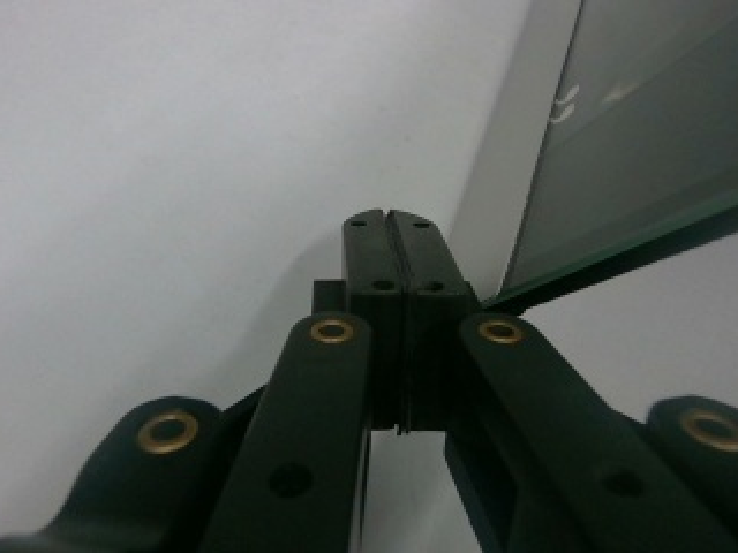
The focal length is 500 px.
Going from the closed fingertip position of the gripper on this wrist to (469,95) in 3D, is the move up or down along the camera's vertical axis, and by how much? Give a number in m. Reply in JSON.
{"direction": "up", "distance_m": 0.047}

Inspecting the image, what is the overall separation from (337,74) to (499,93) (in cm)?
4.7

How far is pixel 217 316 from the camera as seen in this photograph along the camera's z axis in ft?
0.341

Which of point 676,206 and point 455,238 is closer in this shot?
point 676,206

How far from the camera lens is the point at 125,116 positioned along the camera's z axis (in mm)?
121

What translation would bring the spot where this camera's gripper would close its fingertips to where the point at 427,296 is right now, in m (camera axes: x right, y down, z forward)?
(0.008, 0.008, -0.029)

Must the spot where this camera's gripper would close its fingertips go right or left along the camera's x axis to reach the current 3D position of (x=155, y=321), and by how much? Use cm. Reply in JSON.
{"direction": "left", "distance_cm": 4.5}

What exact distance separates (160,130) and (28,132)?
30 mm

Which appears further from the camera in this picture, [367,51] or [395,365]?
[367,51]

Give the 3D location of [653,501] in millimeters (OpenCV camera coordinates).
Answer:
(26, 21, 47)

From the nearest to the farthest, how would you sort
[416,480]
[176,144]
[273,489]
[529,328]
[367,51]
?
[273,489] → [529,328] → [416,480] → [176,144] → [367,51]

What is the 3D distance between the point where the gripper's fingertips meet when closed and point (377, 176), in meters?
0.028

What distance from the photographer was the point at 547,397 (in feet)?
0.200

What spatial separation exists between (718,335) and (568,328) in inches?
1.57

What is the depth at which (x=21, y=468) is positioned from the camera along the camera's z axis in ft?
0.281

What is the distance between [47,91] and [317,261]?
8.0cm

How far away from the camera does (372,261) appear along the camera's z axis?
0.289 feet

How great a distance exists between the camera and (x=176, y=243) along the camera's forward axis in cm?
10.9

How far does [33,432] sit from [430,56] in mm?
137

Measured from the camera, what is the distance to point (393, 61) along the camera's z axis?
0.145 meters

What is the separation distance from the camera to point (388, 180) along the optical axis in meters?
0.127

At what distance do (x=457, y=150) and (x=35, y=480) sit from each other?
0.388 feet

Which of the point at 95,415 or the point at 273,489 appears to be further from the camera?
the point at 95,415

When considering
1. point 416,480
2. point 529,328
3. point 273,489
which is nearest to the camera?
point 273,489

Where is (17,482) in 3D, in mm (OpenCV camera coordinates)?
(-62, 36, 85)

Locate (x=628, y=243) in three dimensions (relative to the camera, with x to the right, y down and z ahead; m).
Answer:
(0.034, -0.004, 0.067)

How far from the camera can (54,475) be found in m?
0.086
